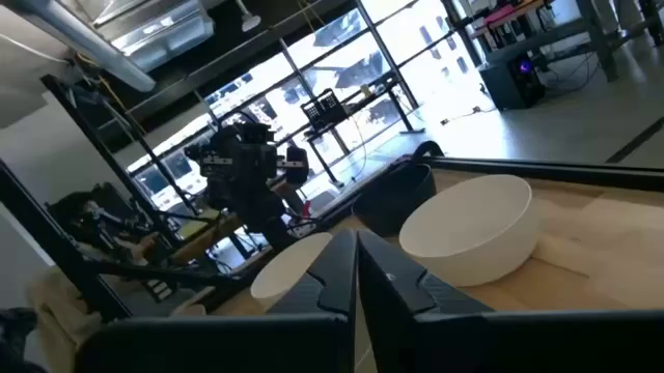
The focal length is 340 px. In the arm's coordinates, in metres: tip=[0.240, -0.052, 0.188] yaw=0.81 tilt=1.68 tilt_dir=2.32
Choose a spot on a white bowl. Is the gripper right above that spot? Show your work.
White bowl: pixel (469, 232)
Where the gripper would land: below the picture
Offset right in the picture ~ 0.087 m
Offset up in the picture ~ 0.326 m
Picture right, in the arm's axes = (cos(yaw), sin(yaw)) = (cos(0.81), sin(0.81)) = (0.689, 0.724)
Picture up, in the arm's axes = (-sin(yaw), cos(yaw)) = (-0.724, 0.689)
Move = offset right * picture right + offset up * picture up = 0.087 * (0.689, 0.724) + 0.326 * (-0.724, 0.689) = (-0.176, 0.288) m
Target = tip + move = (0.240, -0.052) + (-0.176, 0.288) = (0.064, 0.236) m
Distance to move = sqrt((-0.176)**2 + 0.288**2) = 0.338 m
Lined up (within 0.02 m)? 0.338 >= 0.02, so no
